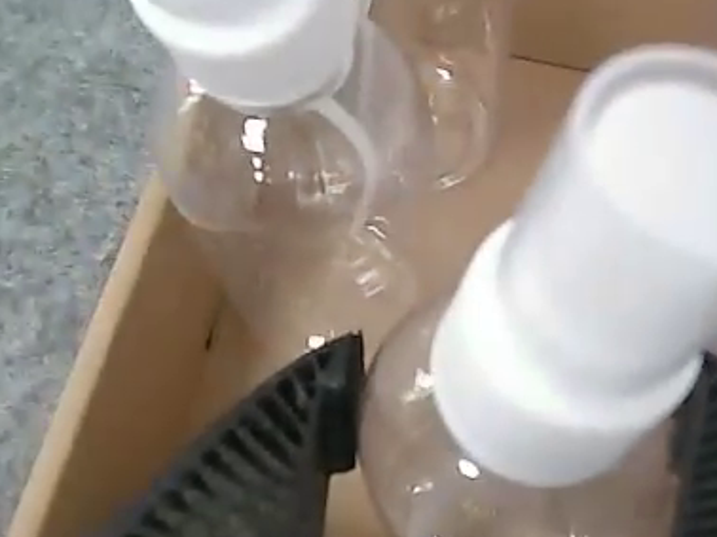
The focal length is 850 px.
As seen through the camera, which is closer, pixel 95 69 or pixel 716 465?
pixel 716 465

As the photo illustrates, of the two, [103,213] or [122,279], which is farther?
[103,213]

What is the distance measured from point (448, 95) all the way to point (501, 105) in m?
0.03

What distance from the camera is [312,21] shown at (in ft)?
0.33

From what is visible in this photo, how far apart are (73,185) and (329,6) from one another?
149 millimetres

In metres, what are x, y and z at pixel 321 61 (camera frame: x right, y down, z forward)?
(-0.005, -0.026, 0.108)

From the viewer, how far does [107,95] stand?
0.801 feet

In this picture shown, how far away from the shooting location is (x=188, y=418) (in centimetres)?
21.0

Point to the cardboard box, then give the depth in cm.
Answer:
[91,427], 16.2 cm

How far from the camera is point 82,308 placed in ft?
0.72

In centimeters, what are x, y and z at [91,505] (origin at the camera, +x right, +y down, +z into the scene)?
(-4.8, 4.3, 16.8)

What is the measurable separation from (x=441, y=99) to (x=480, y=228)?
1.50 inches

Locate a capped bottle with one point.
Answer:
(547,492)

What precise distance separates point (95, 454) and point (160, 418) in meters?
0.03

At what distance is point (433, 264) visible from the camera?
0.740ft

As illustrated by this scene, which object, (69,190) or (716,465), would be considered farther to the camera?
(69,190)

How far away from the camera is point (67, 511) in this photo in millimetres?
159

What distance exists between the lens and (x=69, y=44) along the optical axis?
0.25 m

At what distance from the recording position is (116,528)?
0.311ft
